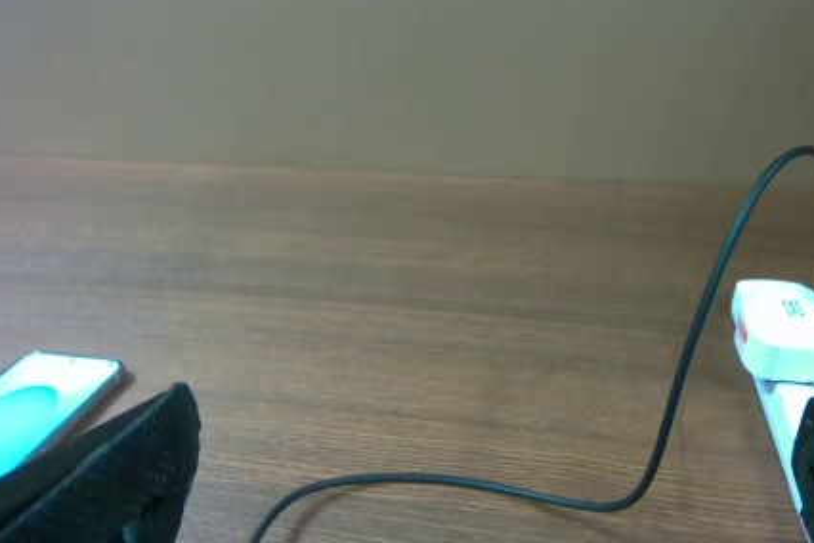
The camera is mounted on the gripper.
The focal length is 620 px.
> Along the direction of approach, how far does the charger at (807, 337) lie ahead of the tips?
19.2 cm
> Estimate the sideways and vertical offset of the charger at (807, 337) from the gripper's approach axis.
16.0 cm to the right, then 12.9 cm down
